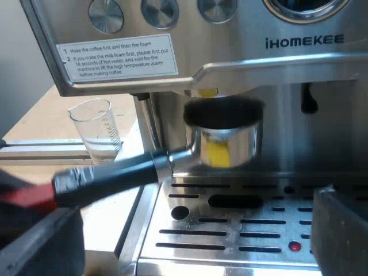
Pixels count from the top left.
camera range gap the drip tray located at (x=230, y=230) over the point at (x=254, y=19): 6.1 inches
camera range gap the steam wand located at (x=149, y=119) over the metal holder located at (x=225, y=143): 4.3 inches
camera range gap the point at (x=335, y=118) over the point at (x=166, y=67): 5.0 inches
camera range gap the point at (x=173, y=118) over the point at (x=173, y=49): 6.4 inches
camera range gap the point at (x=78, y=200) over the point at (x=232, y=34): 2.4 inches
